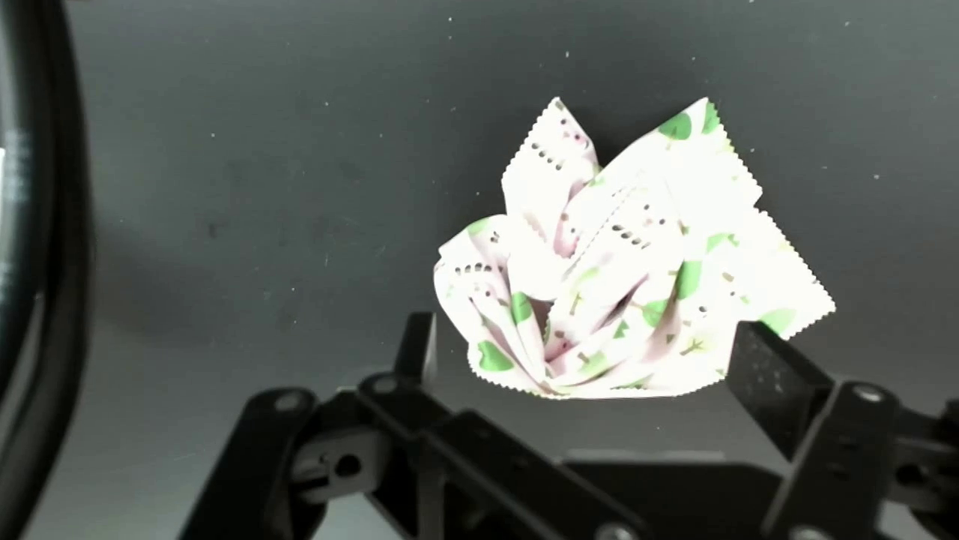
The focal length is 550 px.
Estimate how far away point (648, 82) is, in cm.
22.8
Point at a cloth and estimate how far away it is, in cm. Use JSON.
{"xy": [601, 283], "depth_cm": 22.0}
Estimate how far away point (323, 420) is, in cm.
11.1
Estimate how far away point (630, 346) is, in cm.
22.3
